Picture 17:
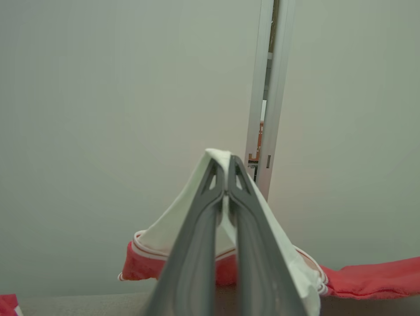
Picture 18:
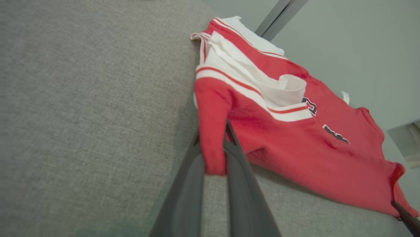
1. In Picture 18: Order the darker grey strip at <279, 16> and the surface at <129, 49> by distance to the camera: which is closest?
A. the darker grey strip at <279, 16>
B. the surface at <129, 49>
B
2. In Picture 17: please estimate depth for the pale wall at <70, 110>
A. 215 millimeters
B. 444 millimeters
B
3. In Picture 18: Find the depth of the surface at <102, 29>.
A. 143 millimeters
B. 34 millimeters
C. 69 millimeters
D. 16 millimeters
A
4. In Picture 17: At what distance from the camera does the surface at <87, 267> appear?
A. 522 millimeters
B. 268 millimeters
A
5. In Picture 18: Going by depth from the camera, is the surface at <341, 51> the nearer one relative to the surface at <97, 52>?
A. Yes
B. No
B
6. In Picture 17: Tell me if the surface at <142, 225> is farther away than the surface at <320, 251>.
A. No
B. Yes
A
